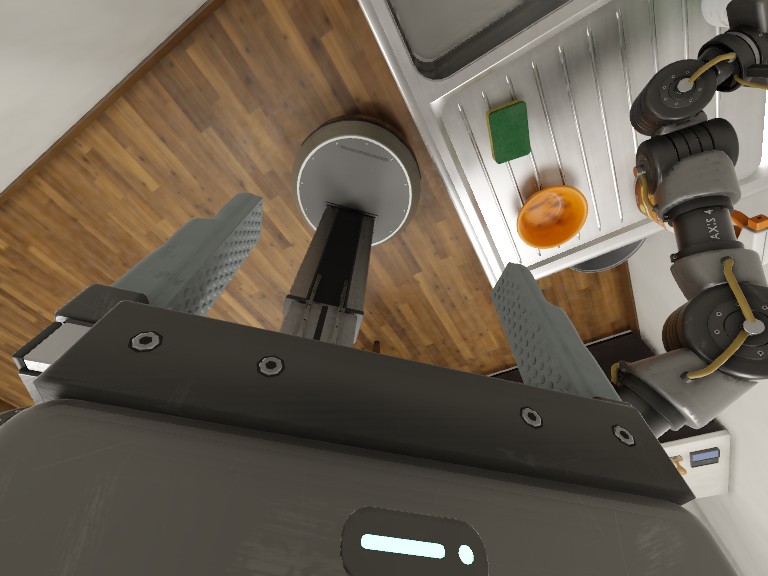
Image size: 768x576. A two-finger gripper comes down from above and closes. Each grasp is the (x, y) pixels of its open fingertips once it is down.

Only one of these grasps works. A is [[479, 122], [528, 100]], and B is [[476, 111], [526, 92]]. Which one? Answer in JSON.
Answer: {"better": "A", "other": "off_balance"}

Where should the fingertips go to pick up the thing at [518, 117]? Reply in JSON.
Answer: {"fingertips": [[483, 139], [529, 122]]}

